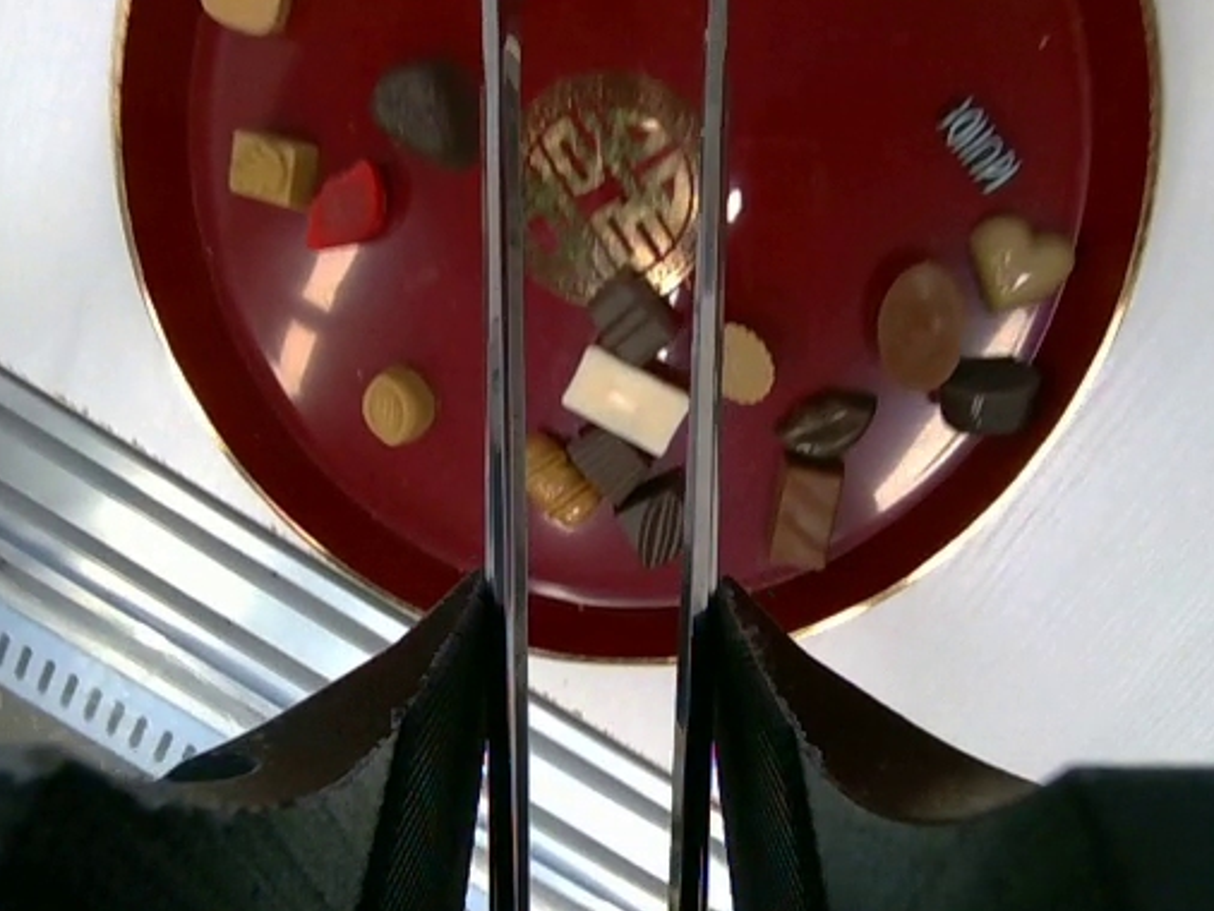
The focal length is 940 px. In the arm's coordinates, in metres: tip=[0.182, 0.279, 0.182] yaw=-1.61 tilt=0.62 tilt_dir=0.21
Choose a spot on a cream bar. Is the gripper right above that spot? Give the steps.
Cream bar: at (627, 399)
Where the gripper would land: (692, 412)
Error right in the picture ~ -0.020 m
Error up in the picture ~ 0.003 m
Picture right, in the arm's axes = (cos(yaw), sin(yaw)) = (cos(-1.61), sin(-1.61)) = (-0.039, -0.999)
Picture up, in the arm's axes = (-sin(yaw), cos(yaw)) = (0.999, -0.039)
Move = error right * picture right + error up * picture up = -0.020 * (-0.039, -0.999) + 0.003 * (0.999, -0.039) = (0.004, 0.020) m
New position = tip + move = (0.182, 0.279) + (0.004, 0.020) = (0.186, 0.299) m
Distance to move = sqrt(0.004**2 + 0.020**2) = 0.02040 m
Lined up (within 0.02 m)? 0.02040 >= 0.02, so no
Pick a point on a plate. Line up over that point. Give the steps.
Plate: at (855, 147)
Where the gripper would land: (692, 412)
Error right in the picture ~ 0.044 m
Error up in the picture ~ 0.079 m
Picture right, in the arm's axes = (cos(yaw), sin(yaw)) = (cos(-1.61), sin(-1.61)) = (-0.039, -0.999)
Picture up, in the arm's axes = (-sin(yaw), cos(yaw)) = (0.999, -0.039)
Move = error right * picture right + error up * picture up = 0.044 * (-0.039, -0.999) + 0.079 * (0.999, -0.039) = (0.077, -0.047) m
New position = tip + move = (0.182, 0.279) + (0.077, -0.047) = (0.259, 0.232) m
Distance to move = sqrt(0.077**2 + (-0.047)**2) = 0.090 m
Lined up before moving (within 0.02 m)? 0.090 >= 0.02, so no
